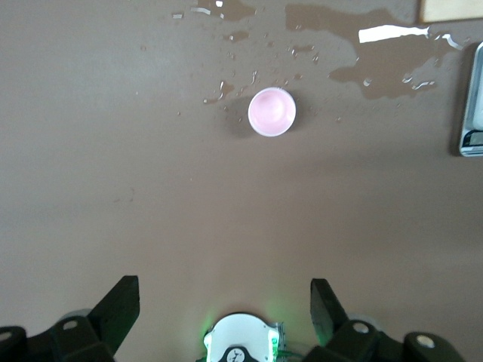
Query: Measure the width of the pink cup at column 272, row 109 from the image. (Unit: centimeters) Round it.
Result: 8 centimeters.
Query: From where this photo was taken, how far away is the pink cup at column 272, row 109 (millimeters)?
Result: 514 millimeters.
